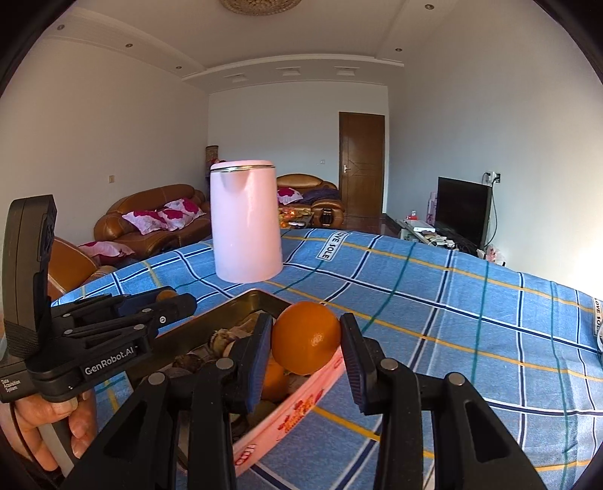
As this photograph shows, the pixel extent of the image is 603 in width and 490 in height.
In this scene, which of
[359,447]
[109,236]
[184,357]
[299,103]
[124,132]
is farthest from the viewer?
[299,103]

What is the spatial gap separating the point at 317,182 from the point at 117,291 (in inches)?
146.99

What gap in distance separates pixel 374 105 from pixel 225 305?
4.655 meters

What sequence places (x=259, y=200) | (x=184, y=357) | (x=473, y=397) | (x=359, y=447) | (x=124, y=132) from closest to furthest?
1. (x=473, y=397)
2. (x=359, y=447)
3. (x=184, y=357)
4. (x=259, y=200)
5. (x=124, y=132)

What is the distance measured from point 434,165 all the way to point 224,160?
12.129 ft

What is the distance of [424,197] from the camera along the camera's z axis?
2.520 m

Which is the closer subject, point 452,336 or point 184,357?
point 184,357

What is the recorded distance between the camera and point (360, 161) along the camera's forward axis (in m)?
4.016

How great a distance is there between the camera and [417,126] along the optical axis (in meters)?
2.445

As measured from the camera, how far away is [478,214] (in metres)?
1.234

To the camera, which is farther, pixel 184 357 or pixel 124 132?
pixel 124 132

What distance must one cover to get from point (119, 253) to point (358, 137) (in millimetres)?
4152

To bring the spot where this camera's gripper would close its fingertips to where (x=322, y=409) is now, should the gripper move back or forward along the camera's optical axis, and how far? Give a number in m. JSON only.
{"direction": "forward", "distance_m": 0.050}

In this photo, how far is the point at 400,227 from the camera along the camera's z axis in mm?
3408

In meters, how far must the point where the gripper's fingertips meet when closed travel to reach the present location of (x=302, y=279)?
0.292

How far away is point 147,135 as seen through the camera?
93.27 inches

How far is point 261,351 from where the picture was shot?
0.094 m

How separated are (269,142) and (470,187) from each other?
3.600 meters

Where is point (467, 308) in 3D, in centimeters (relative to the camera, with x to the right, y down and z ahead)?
(25.4, 7.7, 29.0)

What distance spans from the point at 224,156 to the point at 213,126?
2.361ft

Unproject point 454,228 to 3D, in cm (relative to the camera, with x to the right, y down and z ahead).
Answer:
(122.0, -24.9, 158.7)

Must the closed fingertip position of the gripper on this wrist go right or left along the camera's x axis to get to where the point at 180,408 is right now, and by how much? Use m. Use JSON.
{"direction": "left", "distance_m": 0.045}

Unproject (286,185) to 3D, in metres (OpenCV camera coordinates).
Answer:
(-0.292, -1.239, 3.719)

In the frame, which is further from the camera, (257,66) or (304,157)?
(304,157)

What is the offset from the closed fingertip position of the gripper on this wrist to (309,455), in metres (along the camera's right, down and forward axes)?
(0.003, 0.118, 0.005)

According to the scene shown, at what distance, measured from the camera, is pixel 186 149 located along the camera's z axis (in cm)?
333.0

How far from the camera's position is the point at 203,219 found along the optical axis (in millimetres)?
2603
